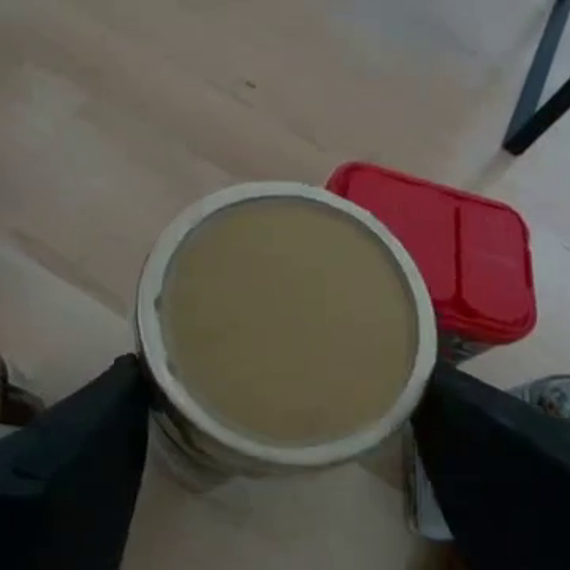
Which horizontal way, in image terms, does the red tin at pixel column 450, row 269 need to be moved to align with the gripper?
left
If the tan cylinder at pixel column 285, row 323 is the reference, is the red tin at pixel column 450, row 269 farther from the camera or closer?
farther
Which horizontal direction in the frame leads the tan cylinder at pixel column 285, row 323 to the red tin at pixel column 450, row 269?
right
